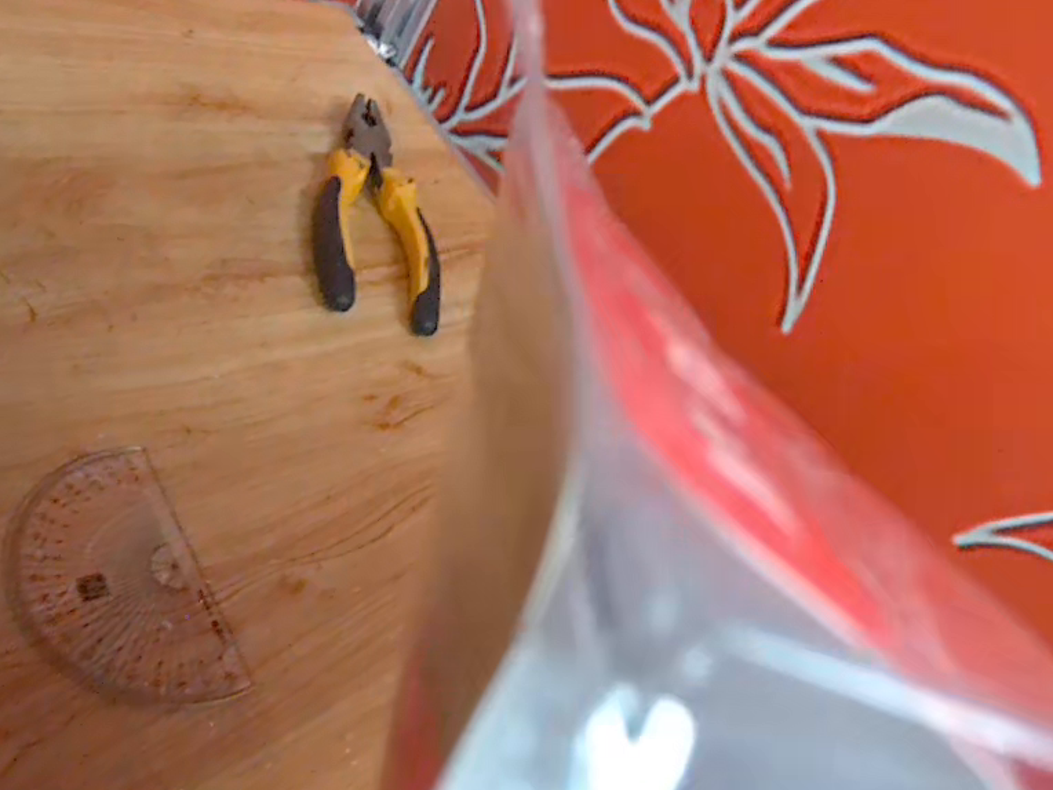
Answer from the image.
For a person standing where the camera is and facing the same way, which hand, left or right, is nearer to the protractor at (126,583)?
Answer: Left
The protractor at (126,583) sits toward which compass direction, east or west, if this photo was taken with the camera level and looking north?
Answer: West
